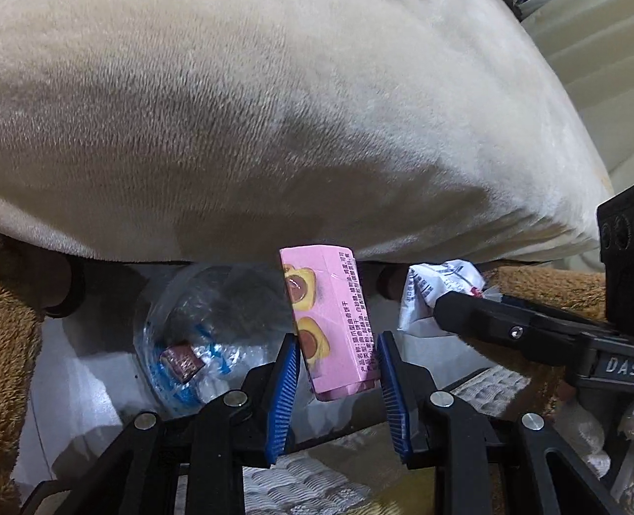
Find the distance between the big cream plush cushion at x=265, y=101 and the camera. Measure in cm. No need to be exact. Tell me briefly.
Estimated at 10 cm.

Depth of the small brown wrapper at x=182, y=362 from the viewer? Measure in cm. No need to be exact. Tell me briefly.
It's 43 cm away.

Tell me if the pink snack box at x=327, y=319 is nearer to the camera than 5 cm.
Nope.

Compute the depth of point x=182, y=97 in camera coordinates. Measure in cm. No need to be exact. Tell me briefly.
The depth is 9 cm.

